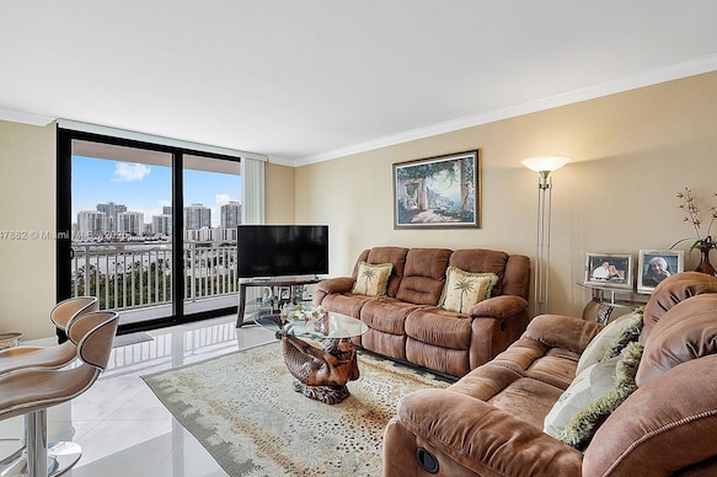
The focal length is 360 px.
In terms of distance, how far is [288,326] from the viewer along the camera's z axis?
9.47 feet

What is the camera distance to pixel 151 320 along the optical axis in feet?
15.4

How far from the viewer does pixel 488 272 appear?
3448 millimetres

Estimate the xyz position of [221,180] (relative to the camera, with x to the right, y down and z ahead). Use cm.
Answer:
(-209, -90, 555)

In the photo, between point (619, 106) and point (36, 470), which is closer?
point (36, 470)

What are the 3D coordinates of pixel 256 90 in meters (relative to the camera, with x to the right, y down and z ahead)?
(-0.88, -1.27, 3.10)

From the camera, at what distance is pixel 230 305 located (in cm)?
555

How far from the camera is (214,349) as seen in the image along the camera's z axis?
3839 mm

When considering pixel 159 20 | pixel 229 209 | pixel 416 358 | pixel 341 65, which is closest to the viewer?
pixel 159 20

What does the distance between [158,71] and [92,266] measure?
317 centimetres

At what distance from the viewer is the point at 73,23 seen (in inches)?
83.4

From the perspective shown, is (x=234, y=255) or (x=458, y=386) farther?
(x=234, y=255)

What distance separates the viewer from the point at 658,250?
2.73m

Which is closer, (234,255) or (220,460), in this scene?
(220,460)

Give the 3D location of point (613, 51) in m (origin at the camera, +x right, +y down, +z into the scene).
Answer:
(1.74, -1.29, 2.43)

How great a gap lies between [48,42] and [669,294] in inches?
152

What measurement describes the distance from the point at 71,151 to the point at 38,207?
74cm

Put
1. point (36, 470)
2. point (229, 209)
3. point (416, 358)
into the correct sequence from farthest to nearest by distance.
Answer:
point (229, 209)
point (416, 358)
point (36, 470)

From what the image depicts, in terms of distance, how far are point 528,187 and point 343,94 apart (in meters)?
1.98

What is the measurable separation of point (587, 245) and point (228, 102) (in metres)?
3.51

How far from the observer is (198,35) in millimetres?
2235

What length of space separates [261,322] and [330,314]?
1712mm

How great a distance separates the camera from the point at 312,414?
243cm
